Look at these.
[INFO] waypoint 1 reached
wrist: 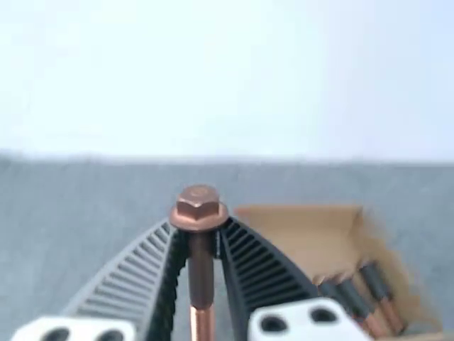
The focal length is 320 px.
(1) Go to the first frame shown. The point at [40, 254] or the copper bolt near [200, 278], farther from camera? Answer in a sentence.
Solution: I think the point at [40, 254].
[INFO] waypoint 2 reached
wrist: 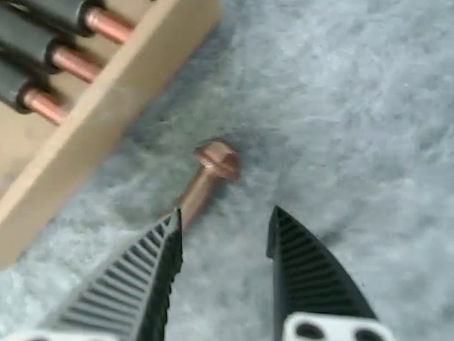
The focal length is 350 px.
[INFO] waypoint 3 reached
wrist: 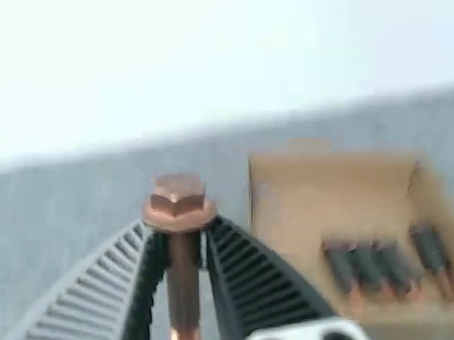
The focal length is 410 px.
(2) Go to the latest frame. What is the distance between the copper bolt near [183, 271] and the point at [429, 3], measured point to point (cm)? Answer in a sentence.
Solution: It comes to 46.4cm.
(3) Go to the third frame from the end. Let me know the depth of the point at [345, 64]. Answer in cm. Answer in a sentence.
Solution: It's about 42.6cm away.
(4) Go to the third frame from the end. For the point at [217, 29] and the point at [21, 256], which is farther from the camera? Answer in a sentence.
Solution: It would be the point at [217, 29].
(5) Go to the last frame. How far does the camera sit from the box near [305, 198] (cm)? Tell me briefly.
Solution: Around 36.6cm.
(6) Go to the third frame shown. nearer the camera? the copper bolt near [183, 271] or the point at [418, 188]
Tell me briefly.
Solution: the copper bolt near [183, 271]
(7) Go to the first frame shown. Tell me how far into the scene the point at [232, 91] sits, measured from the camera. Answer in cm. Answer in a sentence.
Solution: It's about 42.3cm away.
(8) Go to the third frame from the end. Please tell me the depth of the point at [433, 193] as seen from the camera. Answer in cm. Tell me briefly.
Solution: About 47.2cm.
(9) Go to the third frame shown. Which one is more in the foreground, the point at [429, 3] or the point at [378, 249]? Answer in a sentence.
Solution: The point at [378, 249] is closer to the camera.
